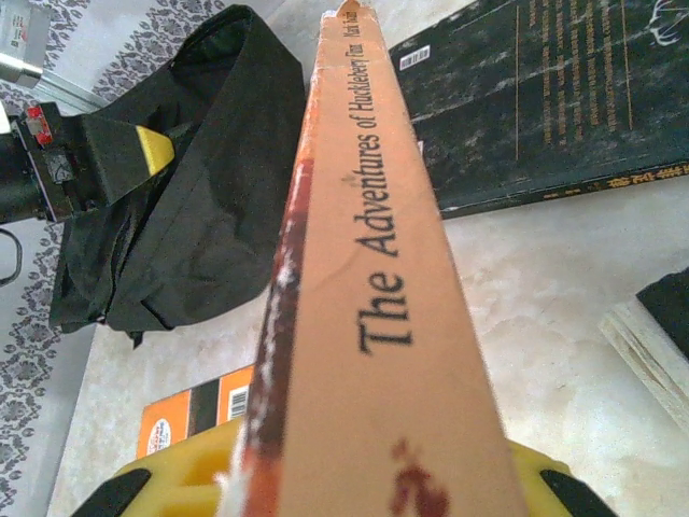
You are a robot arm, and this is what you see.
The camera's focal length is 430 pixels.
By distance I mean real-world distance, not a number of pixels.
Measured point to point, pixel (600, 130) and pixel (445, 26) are 0.15 meters apart.
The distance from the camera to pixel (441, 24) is 0.30 meters.
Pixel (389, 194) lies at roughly 0.07 meters from the camera.
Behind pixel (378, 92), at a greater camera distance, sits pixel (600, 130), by 0.10 meters.
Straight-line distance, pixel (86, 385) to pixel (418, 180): 0.73 meters.
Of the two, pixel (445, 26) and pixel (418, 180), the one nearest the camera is pixel (418, 180).
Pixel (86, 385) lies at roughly 0.65 meters from the camera.
